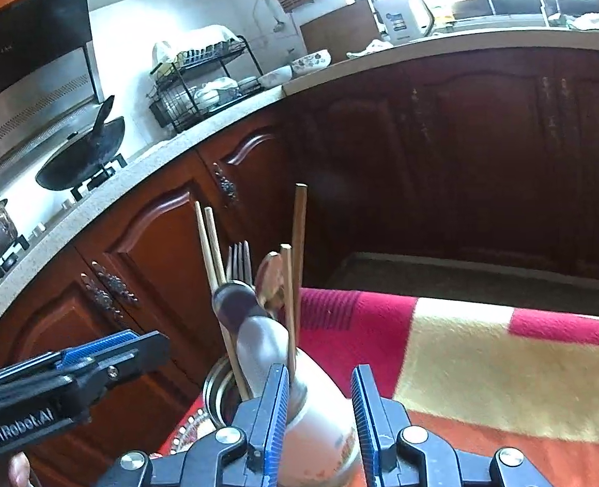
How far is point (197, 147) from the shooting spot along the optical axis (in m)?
0.801

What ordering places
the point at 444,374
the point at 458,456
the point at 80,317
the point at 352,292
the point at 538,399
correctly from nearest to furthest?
the point at 458,456 → the point at 538,399 → the point at 444,374 → the point at 352,292 → the point at 80,317

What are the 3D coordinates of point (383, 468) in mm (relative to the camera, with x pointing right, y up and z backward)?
(21, -55, -62)

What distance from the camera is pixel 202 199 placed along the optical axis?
827mm

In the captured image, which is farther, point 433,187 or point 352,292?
point 433,187

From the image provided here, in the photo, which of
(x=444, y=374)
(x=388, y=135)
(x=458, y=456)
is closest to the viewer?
(x=458, y=456)

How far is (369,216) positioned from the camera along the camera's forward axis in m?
1.157

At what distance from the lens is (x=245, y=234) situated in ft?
3.081

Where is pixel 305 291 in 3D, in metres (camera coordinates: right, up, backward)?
(0.007, -0.060, -0.393)

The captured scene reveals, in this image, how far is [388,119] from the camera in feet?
2.842

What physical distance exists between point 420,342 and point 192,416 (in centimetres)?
31.2

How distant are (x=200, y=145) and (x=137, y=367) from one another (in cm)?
77.7

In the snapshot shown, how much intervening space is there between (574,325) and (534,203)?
0.705 metres

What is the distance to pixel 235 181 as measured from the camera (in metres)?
0.902

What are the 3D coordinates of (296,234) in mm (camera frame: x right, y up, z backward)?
(-2, 5, -189)

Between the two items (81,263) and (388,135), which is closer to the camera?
(81,263)

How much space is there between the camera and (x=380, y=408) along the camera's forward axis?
0.085m

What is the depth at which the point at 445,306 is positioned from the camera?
27.7cm

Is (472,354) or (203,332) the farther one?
(203,332)

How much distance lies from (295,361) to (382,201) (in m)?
0.949

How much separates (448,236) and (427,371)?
84.1 centimetres

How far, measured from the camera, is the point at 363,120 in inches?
36.02

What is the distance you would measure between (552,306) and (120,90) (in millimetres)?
1759
